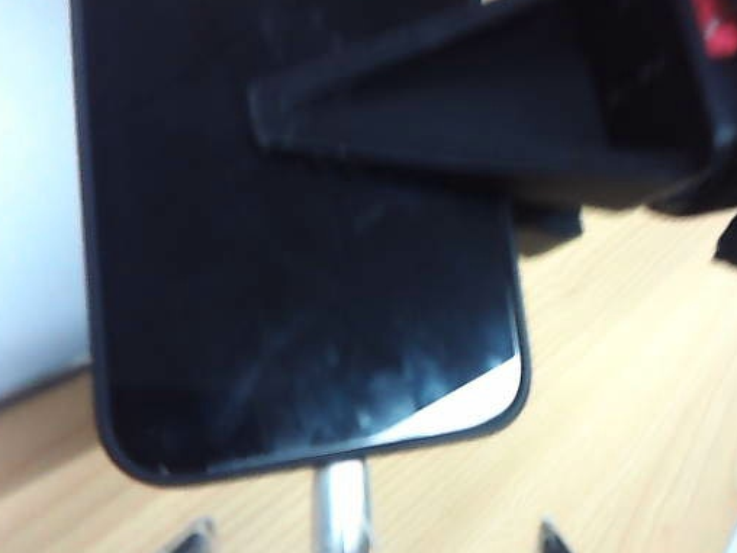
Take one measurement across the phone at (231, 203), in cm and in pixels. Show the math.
Actual size: about 6.4 cm
Edges: (85, 213), (448, 190)
Apparent size = sqrt((448 - 85)^2 + (213 - 190)^2) = 364 px
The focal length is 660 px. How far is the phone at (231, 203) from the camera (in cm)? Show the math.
Distance from the camera = focal length * actual size / apparent size = 660 * 6.4 / 364 = 11.6 cm
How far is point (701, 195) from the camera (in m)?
0.159
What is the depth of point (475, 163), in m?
0.122
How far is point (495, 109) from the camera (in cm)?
13.2
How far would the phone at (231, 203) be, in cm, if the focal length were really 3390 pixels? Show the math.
Distance from the camera = focal length * actual size / apparent size = 3390 * 6.4 / 364 = 59.6 cm
